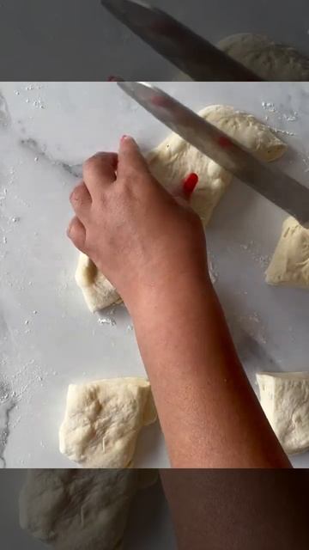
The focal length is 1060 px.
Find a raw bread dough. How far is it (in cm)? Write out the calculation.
Pixel: (177, 170)
Endpoints: (82, 290), (252, 115)
Size in the image = sqrt((252 - 82)**2 + (290 - 115)**2) = 244 px
True size ~ 18.5 cm
Distance from the camera = focal length * true size / size in the image = 1060 * 18.5 / 244 = 80.4 cm
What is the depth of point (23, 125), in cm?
82.2
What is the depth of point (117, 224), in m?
0.78
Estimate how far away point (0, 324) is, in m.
0.82
